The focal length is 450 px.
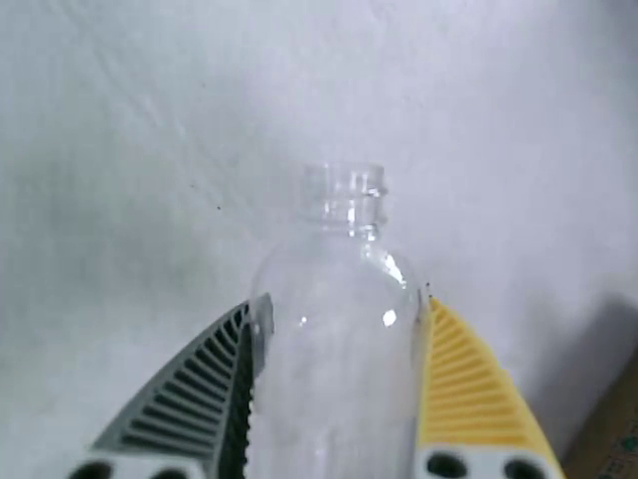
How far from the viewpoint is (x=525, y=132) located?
0.23 metres

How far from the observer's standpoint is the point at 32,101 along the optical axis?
15.6cm

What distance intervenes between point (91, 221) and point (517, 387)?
181 millimetres

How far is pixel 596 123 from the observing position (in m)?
0.24

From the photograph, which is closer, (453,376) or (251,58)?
(453,376)

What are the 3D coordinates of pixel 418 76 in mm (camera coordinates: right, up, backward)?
(46, 75, -211)

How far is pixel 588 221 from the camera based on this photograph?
0.23 metres

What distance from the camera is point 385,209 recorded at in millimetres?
192

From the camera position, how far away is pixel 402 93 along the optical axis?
0.21 metres

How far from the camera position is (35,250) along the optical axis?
148 millimetres

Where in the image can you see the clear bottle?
(336,346)

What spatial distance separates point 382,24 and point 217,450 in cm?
19.4

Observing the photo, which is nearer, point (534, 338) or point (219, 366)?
point (219, 366)

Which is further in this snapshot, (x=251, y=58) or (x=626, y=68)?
(x=626, y=68)

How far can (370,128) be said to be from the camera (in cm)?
19.7

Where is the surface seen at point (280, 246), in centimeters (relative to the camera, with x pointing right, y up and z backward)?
(-1.5, -0.3, -17.3)

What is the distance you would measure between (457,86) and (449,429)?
17.7cm

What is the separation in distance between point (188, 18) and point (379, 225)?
11.2 cm
